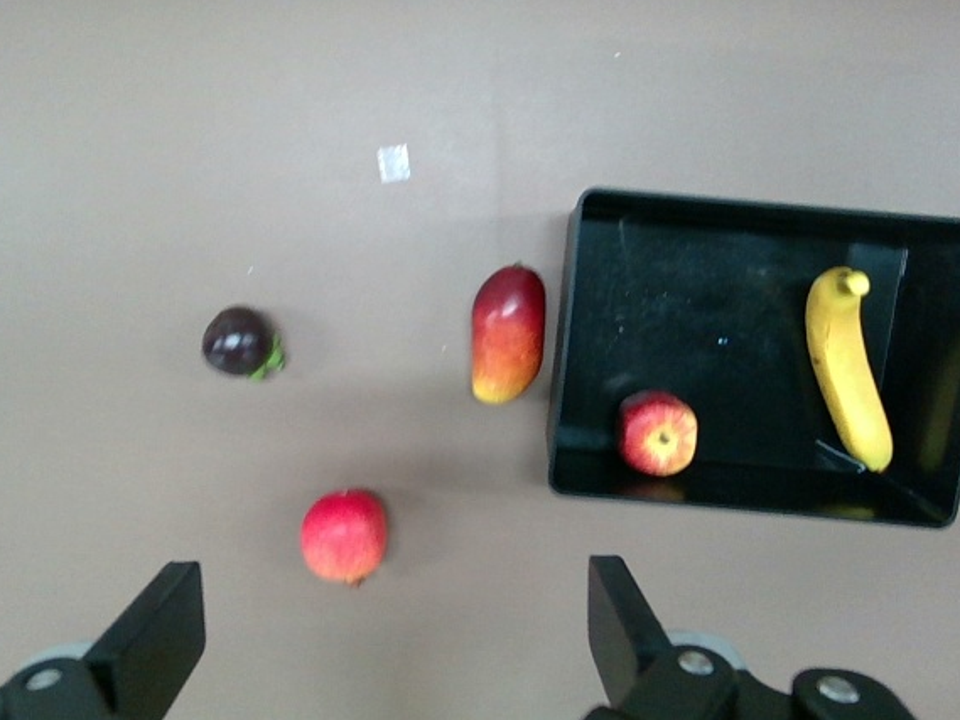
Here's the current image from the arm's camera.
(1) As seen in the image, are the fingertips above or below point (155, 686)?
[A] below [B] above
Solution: [B]
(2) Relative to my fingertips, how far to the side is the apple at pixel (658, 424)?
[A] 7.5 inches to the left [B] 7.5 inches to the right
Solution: [B]
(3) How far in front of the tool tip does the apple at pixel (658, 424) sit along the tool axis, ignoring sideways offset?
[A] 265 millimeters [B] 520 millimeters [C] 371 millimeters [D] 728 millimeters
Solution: [C]
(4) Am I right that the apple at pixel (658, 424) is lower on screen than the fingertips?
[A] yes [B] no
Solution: [B]
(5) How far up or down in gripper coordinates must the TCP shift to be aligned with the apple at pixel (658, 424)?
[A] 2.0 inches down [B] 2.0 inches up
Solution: [A]
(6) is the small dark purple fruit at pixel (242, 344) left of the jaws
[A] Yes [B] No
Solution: [A]
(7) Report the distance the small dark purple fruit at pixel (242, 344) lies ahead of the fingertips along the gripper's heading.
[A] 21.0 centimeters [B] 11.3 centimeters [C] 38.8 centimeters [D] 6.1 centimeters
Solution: [C]
